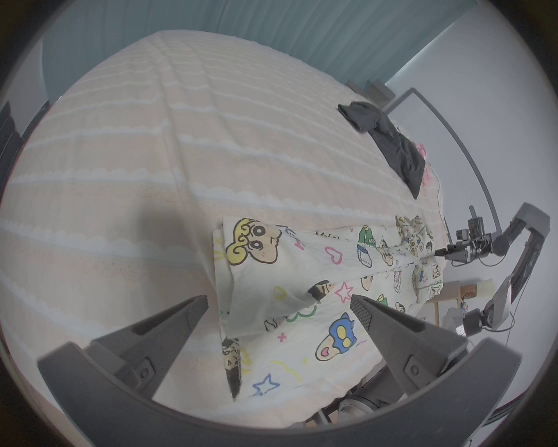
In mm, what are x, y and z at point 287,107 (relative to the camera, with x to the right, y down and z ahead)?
(20, -266, 291)

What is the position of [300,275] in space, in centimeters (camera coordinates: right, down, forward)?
(1.7, 4.2, 11.9)

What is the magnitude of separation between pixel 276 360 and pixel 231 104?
1.163 feet

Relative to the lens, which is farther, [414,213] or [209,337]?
[414,213]

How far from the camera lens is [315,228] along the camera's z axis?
0.650 ft

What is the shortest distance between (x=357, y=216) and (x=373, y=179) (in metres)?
0.17

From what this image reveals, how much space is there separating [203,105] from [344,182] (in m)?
0.29

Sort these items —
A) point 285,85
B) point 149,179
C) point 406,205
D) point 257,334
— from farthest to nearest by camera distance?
point 406,205 > point 285,85 > point 149,179 > point 257,334

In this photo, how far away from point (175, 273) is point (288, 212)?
0.459 feet

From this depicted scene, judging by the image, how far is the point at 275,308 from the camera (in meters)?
0.10

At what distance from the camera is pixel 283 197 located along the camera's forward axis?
19.3 cm

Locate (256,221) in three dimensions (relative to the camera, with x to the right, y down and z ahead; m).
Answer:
(-0.018, -0.002, 0.123)

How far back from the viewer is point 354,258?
0.504ft

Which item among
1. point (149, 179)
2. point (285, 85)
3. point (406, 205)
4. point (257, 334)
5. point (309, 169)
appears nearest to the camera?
point (257, 334)

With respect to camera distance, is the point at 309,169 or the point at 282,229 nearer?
the point at 282,229

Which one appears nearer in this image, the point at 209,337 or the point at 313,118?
the point at 209,337

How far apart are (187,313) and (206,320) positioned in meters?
0.06

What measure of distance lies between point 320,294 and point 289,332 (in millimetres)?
42

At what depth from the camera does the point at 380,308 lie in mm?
62

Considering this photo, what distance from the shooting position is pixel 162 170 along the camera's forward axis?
0.436ft

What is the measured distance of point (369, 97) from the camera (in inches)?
45.27

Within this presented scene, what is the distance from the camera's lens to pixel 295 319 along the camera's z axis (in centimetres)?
11.3

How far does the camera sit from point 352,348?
0.14 m
